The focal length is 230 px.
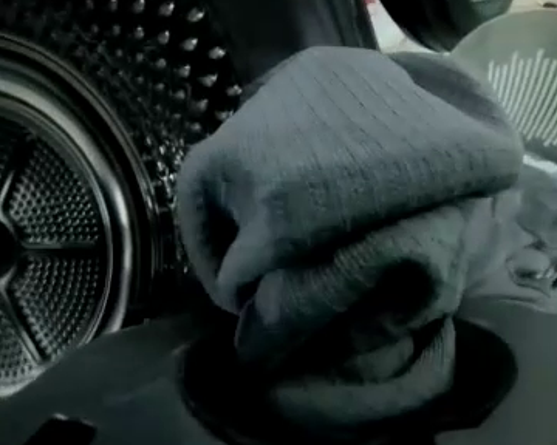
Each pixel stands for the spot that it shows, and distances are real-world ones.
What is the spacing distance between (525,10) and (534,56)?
7.6cm

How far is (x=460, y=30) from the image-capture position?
12.3 centimetres

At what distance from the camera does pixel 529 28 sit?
0.10 m

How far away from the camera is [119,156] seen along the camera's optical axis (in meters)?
0.39

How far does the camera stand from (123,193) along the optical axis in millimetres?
398

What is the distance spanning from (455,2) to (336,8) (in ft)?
0.39

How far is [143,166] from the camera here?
0.41 meters

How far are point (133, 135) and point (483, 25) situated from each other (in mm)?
541

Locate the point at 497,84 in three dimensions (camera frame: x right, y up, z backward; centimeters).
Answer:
(29.0, 17.7, -18.8)

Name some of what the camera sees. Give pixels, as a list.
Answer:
- grey ribbed-knit garment [348,176]

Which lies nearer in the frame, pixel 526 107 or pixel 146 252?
pixel 526 107

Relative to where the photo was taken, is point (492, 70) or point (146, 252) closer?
point (492, 70)

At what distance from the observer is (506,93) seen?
19.7 centimetres

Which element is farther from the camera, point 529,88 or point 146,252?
point 146,252

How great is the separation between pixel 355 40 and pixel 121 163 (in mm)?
429

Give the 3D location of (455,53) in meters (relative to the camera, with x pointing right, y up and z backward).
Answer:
(0.165, 0.159, -0.142)

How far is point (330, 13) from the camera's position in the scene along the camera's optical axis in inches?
3.64

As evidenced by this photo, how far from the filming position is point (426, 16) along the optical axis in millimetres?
110
